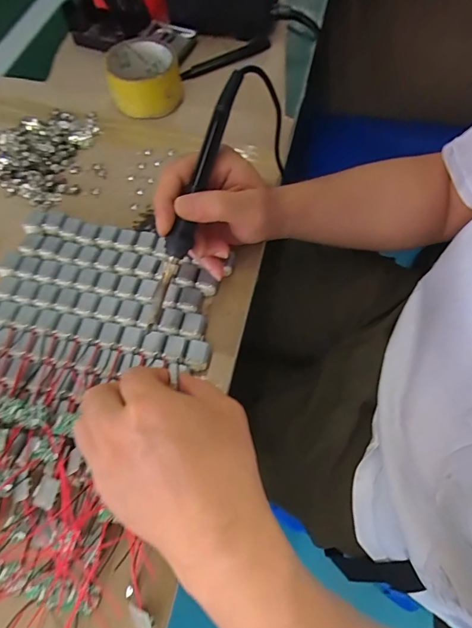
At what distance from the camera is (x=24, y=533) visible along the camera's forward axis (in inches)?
11.09

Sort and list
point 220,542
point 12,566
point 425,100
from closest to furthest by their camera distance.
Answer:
point 220,542
point 12,566
point 425,100

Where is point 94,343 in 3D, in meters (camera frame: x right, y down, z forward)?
(-0.121, 0.025, 0.343)

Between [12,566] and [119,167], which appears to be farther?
[119,167]

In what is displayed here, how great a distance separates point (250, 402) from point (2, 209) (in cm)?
34.6

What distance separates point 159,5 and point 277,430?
60.8 cm

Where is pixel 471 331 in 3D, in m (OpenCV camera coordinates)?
(0.186, 0.014, 0.316)

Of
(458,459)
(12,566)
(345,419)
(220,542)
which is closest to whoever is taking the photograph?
(220,542)

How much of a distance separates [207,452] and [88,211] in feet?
1.030

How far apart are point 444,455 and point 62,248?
387 millimetres

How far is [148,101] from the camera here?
1.630 feet

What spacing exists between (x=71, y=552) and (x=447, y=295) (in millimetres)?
358

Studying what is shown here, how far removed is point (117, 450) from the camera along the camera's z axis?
0.226 m

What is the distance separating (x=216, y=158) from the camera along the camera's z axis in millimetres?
309

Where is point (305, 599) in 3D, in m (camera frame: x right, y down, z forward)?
(0.035, 0.146, 0.203)

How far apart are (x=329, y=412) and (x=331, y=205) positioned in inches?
8.25

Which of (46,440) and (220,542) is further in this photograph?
(46,440)

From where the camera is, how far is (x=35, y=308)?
35.8 centimetres

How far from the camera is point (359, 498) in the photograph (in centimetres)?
41.1

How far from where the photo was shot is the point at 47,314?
0.356 metres

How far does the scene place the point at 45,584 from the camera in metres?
0.270

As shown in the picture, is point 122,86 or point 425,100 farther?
point 425,100

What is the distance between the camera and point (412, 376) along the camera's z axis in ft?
1.237
